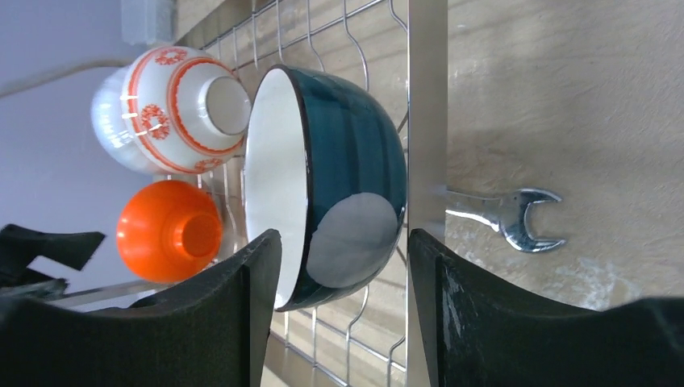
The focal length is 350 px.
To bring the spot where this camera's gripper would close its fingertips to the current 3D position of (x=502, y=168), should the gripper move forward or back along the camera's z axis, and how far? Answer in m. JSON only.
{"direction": "forward", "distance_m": 0.048}

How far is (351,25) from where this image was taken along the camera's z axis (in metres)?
0.279

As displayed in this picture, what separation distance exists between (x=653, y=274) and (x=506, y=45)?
0.434 feet

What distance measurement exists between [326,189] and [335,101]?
34 millimetres

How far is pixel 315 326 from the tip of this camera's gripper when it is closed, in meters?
0.220

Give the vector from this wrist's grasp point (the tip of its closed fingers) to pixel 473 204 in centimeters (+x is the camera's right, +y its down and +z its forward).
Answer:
(7.7, -1.2, 6.2)

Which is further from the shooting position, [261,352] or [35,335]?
[261,352]

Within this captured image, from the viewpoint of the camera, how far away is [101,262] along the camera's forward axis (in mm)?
770

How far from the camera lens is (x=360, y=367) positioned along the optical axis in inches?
11.93

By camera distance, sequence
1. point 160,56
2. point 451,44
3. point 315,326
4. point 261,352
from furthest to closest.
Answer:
point 315,326 > point 160,56 > point 451,44 > point 261,352

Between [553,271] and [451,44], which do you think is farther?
[451,44]

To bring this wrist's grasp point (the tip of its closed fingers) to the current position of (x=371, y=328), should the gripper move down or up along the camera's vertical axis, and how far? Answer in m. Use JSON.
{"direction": "down", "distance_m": 0.091}

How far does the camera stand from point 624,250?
0.159 metres

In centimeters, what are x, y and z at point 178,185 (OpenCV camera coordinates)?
(-18.7, -1.6, 38.4)

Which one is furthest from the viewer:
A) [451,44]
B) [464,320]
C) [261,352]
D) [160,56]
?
[160,56]

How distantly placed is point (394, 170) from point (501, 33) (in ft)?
0.392

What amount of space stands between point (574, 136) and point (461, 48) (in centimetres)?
8.4

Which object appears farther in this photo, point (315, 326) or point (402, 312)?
point (315, 326)

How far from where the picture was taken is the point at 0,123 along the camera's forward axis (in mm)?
644

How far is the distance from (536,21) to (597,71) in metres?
0.041

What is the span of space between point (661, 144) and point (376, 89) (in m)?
0.173

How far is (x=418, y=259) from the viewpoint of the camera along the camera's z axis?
12.9 centimetres

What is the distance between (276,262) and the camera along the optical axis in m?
0.137

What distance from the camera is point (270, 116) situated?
0.178 m

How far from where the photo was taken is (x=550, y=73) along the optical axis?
176mm

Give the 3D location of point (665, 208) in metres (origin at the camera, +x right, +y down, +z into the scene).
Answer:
(0.135, 0.004, 0.148)

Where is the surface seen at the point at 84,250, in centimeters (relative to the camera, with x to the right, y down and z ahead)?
(-35.2, 6.8, 46.0)
